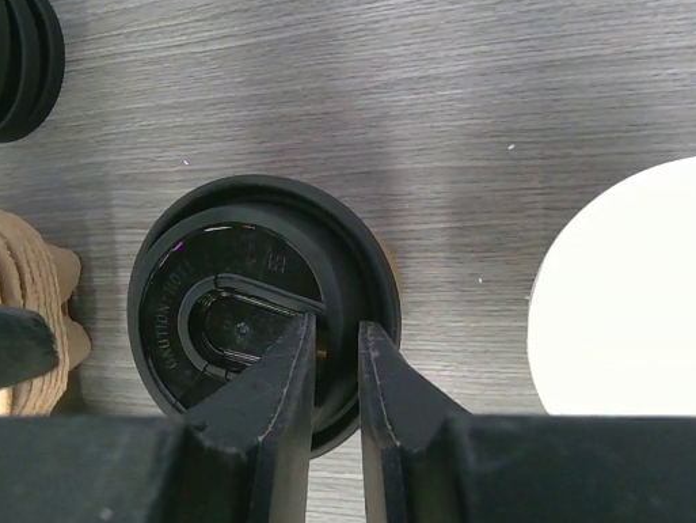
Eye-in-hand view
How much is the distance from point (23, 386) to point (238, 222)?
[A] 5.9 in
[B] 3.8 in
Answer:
[A]
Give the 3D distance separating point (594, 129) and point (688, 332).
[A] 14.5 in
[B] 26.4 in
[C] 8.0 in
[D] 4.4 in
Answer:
[D]
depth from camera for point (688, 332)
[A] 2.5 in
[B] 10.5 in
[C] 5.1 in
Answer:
[C]
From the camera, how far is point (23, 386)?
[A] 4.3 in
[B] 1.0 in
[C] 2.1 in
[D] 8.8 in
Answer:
[D]
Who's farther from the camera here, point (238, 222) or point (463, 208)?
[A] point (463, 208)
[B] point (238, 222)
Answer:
[A]
